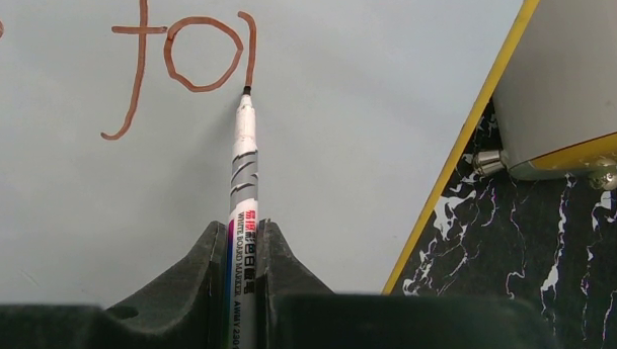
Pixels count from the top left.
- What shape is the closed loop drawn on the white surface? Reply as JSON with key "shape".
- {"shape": "oval"}
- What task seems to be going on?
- Writing on a whiteboard
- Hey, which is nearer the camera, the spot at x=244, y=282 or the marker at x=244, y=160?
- the spot at x=244, y=282
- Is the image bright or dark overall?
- Fairly bright
